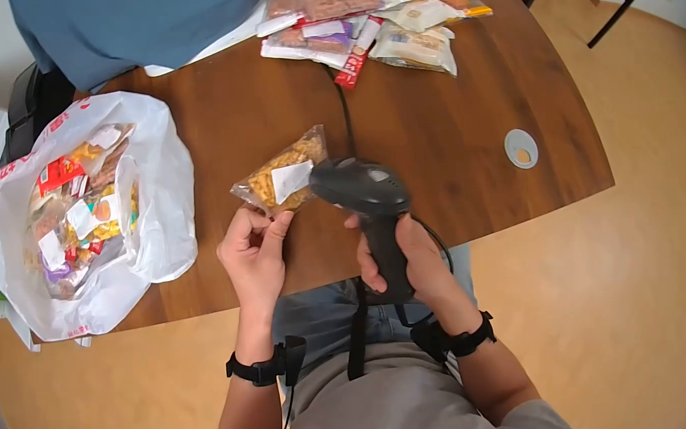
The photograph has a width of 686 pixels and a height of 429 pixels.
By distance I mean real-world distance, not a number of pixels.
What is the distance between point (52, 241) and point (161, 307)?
0.727 feet

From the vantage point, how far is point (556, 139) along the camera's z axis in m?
0.38

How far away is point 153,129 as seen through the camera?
0.36 metres

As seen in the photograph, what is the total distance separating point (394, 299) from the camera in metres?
0.35

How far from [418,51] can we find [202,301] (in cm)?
46.1

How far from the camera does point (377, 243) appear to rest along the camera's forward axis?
326 millimetres

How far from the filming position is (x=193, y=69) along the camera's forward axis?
0.43 meters

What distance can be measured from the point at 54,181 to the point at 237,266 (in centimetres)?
39.3

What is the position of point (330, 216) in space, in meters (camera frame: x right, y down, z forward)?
(-0.016, 0.003, 0.397)

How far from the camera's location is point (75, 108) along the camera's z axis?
30.0 cm

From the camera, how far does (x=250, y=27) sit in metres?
0.42

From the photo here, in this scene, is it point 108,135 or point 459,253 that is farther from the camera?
point 459,253

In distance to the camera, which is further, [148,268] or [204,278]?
[204,278]

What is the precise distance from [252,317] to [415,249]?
0.638 feet

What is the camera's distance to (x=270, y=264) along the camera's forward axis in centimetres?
32.5

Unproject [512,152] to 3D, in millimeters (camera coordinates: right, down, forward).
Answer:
(246, -92, 394)

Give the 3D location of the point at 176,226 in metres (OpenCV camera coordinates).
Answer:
(-0.190, 0.012, 0.320)

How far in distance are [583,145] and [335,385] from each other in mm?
542

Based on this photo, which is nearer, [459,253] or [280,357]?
[280,357]

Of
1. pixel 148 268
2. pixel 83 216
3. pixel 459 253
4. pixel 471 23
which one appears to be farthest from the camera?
pixel 459 253

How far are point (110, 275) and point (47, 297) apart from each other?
21.2cm

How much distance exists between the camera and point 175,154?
13.87 inches

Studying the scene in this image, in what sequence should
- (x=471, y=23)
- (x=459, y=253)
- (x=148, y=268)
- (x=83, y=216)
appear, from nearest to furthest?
(x=148, y=268)
(x=83, y=216)
(x=471, y=23)
(x=459, y=253)
